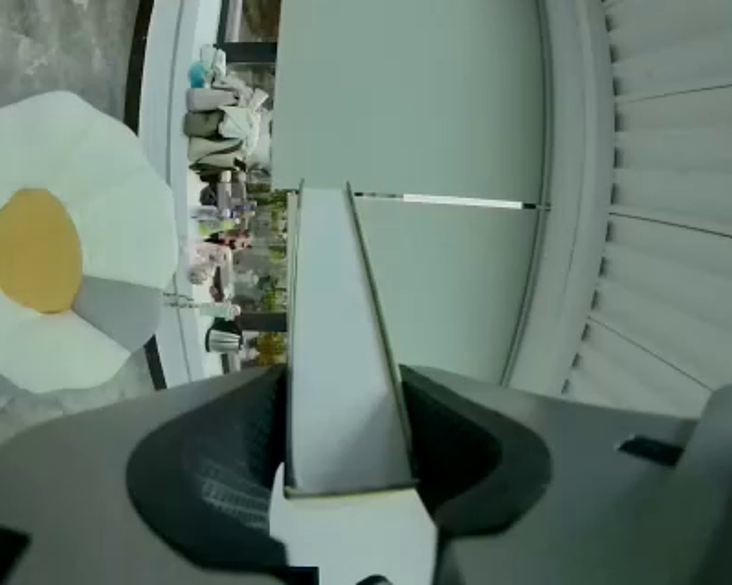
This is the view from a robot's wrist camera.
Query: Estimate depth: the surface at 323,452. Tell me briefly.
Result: Around 3.0 inches.
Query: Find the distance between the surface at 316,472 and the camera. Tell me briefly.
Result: Depth: 2.9 inches.
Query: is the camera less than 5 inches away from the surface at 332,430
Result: Yes
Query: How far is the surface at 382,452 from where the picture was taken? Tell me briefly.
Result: Approximately 3.1 inches.
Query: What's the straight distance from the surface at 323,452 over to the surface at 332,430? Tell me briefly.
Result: approx 0.3 inches
